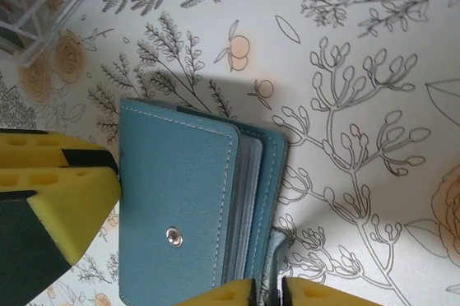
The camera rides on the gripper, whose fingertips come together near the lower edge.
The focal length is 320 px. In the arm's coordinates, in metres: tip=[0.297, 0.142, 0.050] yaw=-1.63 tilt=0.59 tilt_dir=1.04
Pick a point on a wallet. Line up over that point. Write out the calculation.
Wallet: pixel (202, 173)
Where the gripper would land: (319, 244)
Offset right in the picture ≈ -0.038 m
Offset up in the picture ≈ 0.030 m
Picture right, in the arm's axes = (cos(yaw), sin(yaw)) = (cos(-1.63), sin(-1.63)) = (-0.059, -0.998)
Picture up, in the arm's axes = (-sin(yaw), cos(yaw)) = (0.998, -0.059)
Move = offset right * picture right + offset up * picture up = -0.038 * (-0.059, -0.998) + 0.030 * (0.998, -0.059) = (0.032, 0.036) m
Target = tip + move = (0.297, 0.142) + (0.032, 0.036) = (0.329, 0.178) m
Length of the move = sqrt(0.032^2 + 0.036^2) = 0.048 m
Lined up to begin with (within 0.02 m)? 0.048 >= 0.02, so no
